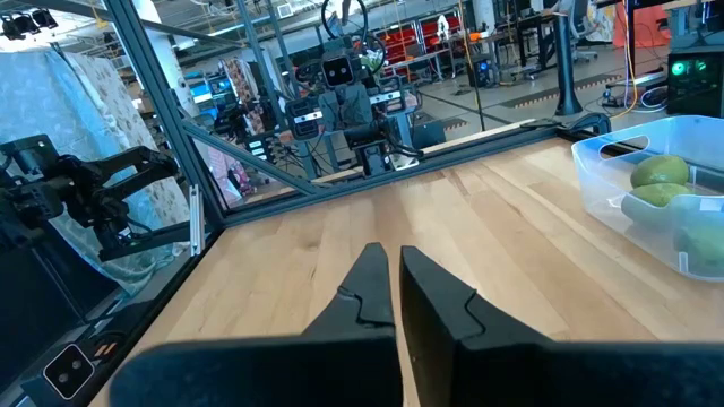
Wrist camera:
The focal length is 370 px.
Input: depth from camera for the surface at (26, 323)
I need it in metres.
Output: 2.28
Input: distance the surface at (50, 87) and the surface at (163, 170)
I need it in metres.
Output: 2.68
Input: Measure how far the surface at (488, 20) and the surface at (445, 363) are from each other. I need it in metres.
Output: 5.23
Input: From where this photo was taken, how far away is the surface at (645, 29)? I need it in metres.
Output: 3.55
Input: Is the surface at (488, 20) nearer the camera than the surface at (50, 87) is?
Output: No.
